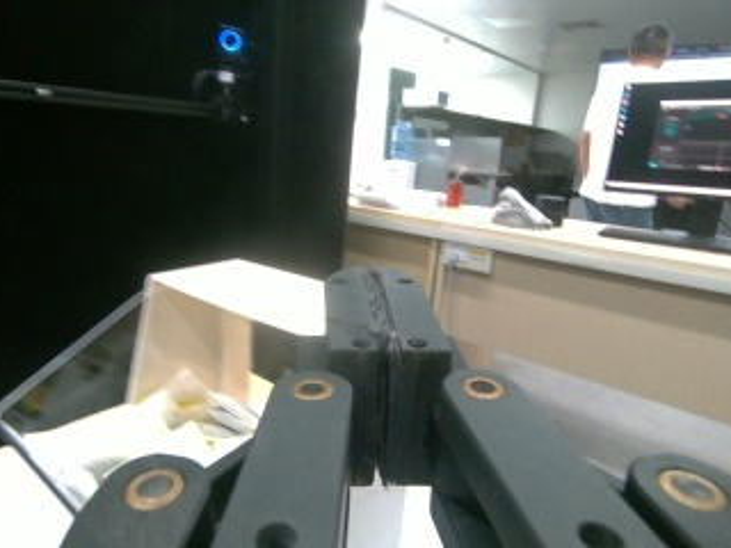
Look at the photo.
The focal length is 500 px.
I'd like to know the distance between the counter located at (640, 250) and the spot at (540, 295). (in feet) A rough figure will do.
1 foot.

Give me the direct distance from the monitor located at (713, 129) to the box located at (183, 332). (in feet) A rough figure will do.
6 feet.

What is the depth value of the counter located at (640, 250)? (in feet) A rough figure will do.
5 feet.

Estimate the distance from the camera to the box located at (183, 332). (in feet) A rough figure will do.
1 foot.

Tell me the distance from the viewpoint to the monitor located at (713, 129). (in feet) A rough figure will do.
5 feet.

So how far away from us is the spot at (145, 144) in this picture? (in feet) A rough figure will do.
4 feet.

